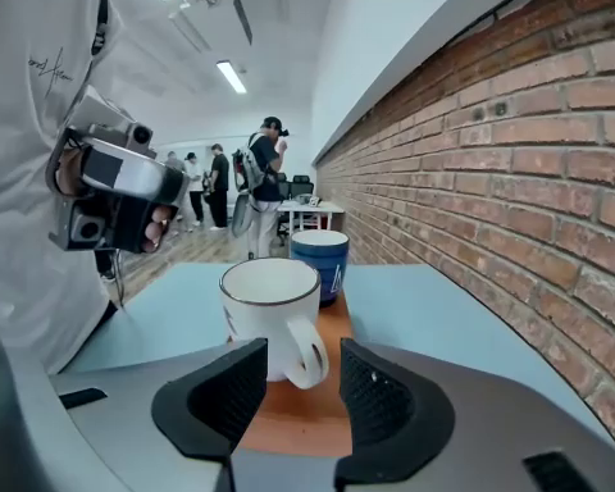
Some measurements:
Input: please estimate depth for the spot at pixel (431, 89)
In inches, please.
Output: The depth is 18.6 in.
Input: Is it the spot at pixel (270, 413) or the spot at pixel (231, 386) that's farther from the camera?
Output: It would be the spot at pixel (270, 413).
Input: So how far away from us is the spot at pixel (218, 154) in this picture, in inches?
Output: 128.7 in.
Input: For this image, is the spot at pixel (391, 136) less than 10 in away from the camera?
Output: No
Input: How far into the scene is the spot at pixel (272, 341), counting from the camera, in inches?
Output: Maybe 4.9 in.
